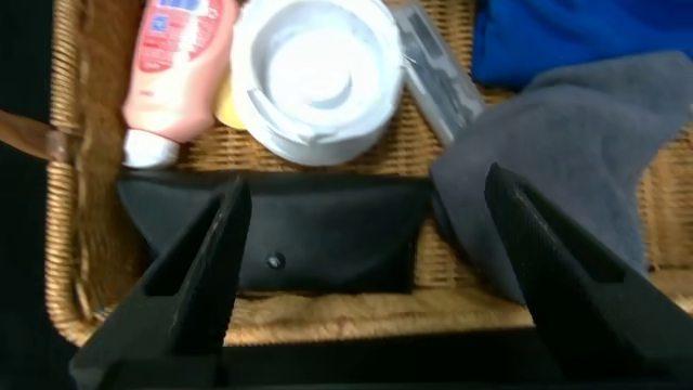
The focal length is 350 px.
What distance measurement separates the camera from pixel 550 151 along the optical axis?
171 millimetres

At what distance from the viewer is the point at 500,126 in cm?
18.4

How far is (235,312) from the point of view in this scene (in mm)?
186

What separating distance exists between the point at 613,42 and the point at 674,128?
0.240ft

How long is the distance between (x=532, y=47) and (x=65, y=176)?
0.270 metres

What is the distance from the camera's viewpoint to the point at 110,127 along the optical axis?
19.2cm

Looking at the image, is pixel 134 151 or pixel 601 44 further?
pixel 601 44

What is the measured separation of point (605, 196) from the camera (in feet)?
0.551

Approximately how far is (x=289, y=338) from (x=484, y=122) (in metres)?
0.155

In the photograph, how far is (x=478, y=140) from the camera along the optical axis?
189 millimetres

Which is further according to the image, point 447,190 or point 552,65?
point 552,65

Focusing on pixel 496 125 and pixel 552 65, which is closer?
pixel 496 125

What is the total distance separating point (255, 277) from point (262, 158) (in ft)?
0.260

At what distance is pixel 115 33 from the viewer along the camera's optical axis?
200 millimetres

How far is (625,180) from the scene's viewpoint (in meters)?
0.174

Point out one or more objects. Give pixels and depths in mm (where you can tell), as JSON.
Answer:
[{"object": "black pouch", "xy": [303, 234], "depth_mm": 191}, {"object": "pink tube", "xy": [173, 65], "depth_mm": 202}, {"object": "round white roll", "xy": [314, 75], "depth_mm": 174}, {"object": "grey towel", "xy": [573, 152], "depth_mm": 170}, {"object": "clear tool case", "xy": [440, 70]}]

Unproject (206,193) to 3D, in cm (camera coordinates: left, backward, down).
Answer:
(7.2, -18.9, 0.0)

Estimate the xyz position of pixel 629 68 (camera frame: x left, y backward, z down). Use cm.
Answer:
(-16.8, -20.1, -7.2)
